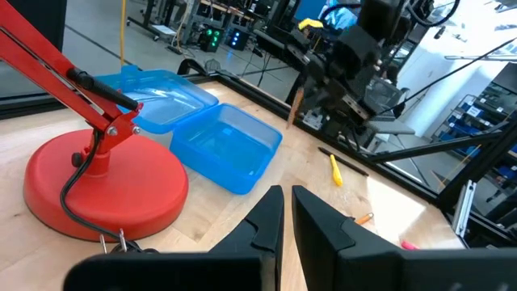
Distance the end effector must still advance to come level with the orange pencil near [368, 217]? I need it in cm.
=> 30.9 cm.
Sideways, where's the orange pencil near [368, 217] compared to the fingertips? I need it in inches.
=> 7.3 in right.
